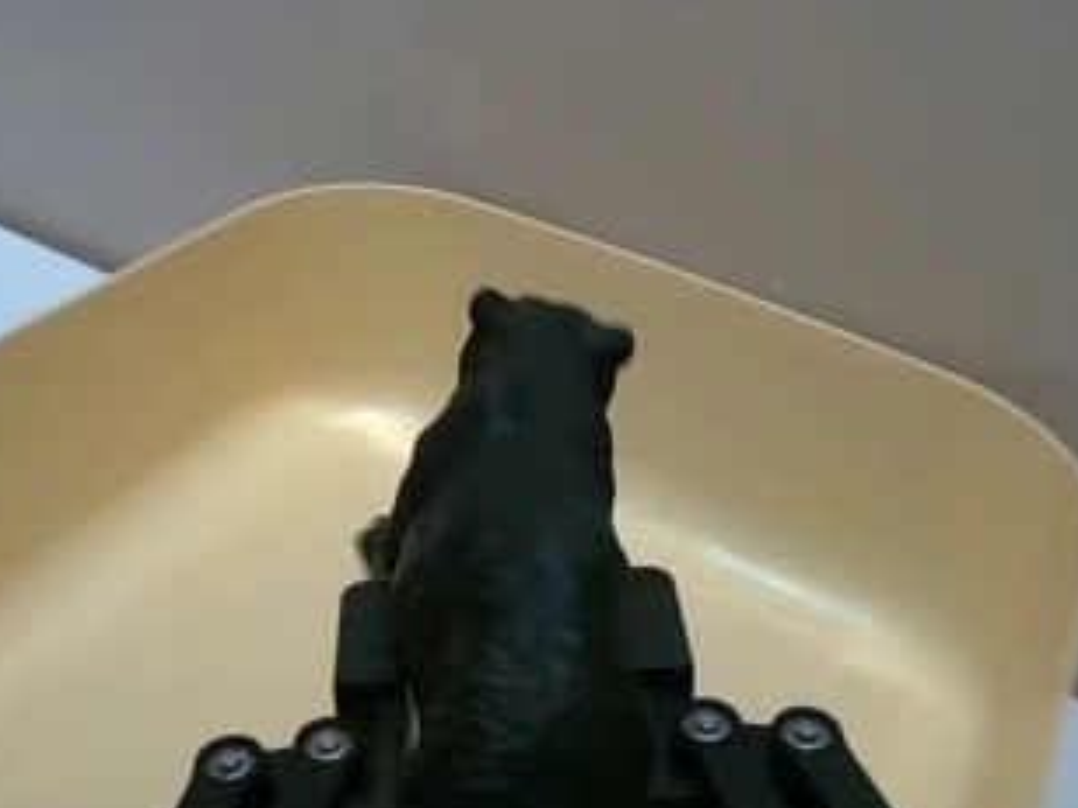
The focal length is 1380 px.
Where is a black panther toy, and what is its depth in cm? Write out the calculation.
Pixel: (523, 484)
Edges: (392, 601), (619, 591)
Apparent size = √((619 − 392)² + (601 − 591)²) = 227 px
Physical size ≈ 2.6 cm
Distance from the camera = focal length × physical size ÷ apparent size = 1380 × 2.6 ÷ 227 = 15.8 cm
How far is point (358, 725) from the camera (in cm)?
15.0
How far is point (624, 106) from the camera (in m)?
0.379
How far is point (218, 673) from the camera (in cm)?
35.4
